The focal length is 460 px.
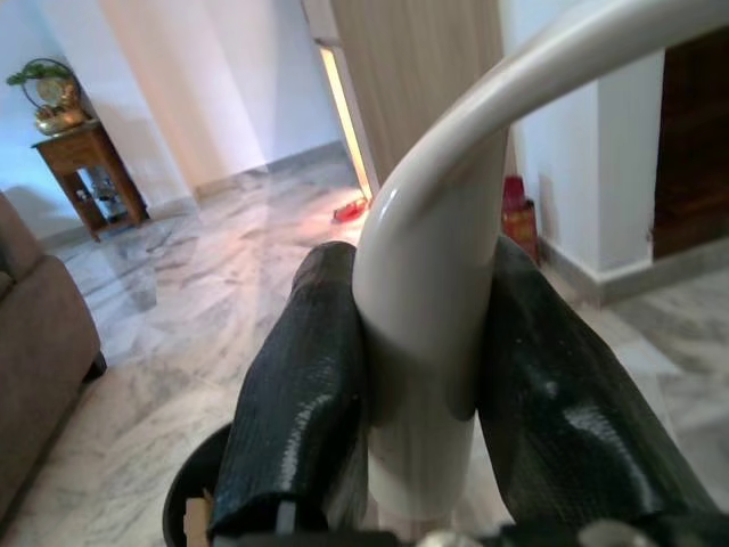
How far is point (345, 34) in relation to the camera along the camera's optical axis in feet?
3.934

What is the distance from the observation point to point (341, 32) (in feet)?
3.922

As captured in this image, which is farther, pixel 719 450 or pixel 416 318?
pixel 719 450

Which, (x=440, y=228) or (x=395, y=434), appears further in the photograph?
(x=395, y=434)

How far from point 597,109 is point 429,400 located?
42.05 inches

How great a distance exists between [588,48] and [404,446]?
0.075 meters

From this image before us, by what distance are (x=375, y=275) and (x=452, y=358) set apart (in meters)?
0.018

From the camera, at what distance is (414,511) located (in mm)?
96

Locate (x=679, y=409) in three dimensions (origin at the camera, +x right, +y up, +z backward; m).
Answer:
(0.627, -0.287, -0.909)

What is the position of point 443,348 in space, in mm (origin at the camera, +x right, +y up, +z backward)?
(12, -12, -68)

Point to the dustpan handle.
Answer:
(439,286)

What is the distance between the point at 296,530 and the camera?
79 millimetres

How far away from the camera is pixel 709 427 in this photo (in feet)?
2.854

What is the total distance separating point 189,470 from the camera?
785mm

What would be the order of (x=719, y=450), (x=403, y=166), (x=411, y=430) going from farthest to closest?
(x=719, y=450), (x=411, y=430), (x=403, y=166)

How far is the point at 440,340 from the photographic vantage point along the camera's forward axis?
67 millimetres

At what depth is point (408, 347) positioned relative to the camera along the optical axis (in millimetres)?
68
